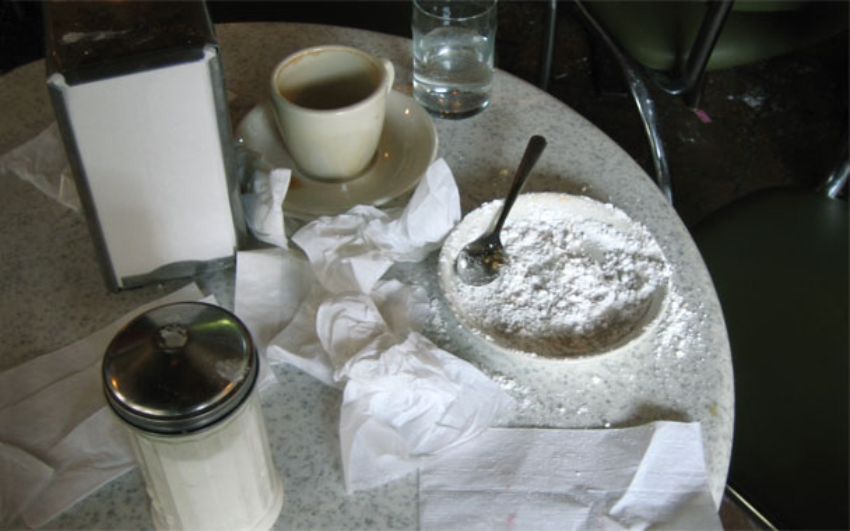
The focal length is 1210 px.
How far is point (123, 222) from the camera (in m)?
0.754
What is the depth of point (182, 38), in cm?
69.6
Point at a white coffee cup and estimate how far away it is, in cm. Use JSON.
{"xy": [332, 108], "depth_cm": 87.0}
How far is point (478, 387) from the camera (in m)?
0.736
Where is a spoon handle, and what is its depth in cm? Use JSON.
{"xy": [522, 176], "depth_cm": 82.7}
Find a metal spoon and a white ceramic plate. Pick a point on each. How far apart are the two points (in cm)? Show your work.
Metal spoon: at (490, 245), depth ≈ 81.0 cm
White ceramic plate: at (568, 296), depth ≈ 79.5 cm
Gap in the image plane ≈ 6.1 cm
Depth gap = 81.0 - 79.5 = 1.5 cm
Distance = sqrt(gap in the image plane^2 + depth gap^2) = sqrt(6.1^2 + 1.5^2) = 6.3 cm
